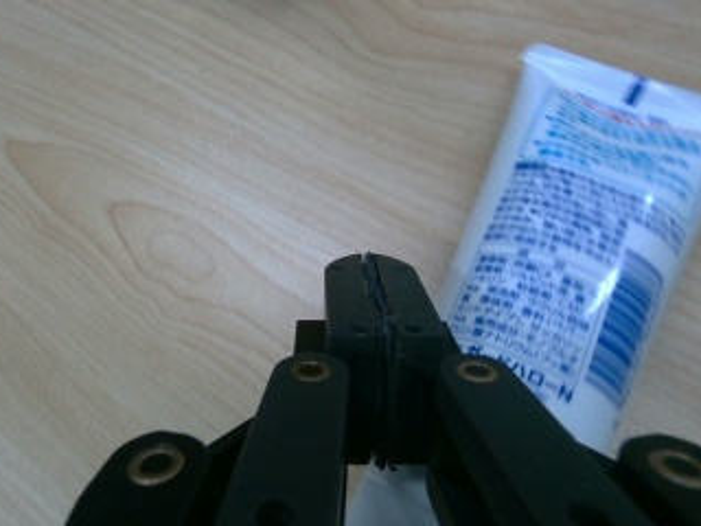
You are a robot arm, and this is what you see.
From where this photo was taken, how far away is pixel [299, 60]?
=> Estimated at 16.6 centimeters.
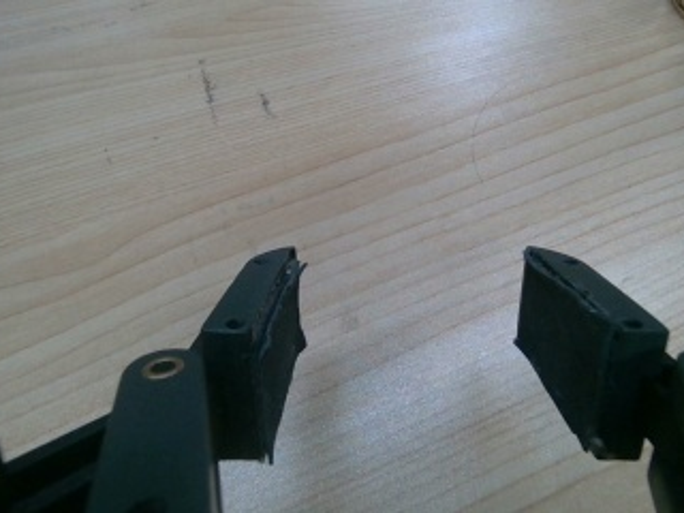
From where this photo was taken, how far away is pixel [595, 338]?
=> Estimated at 7.1 centimeters.
